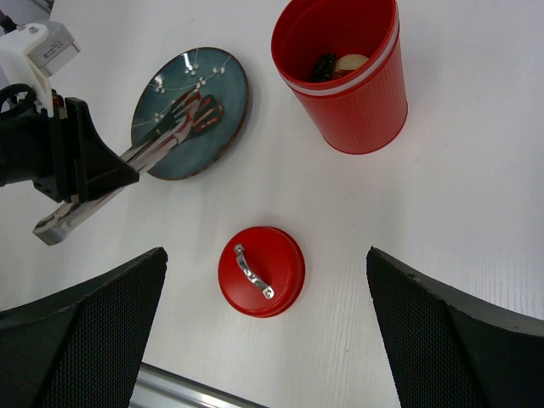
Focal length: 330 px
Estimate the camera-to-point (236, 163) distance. Around 18.1 inches.
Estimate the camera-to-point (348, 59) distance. Around 14.2 inches.
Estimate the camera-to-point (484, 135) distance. Around 13.4 inches.
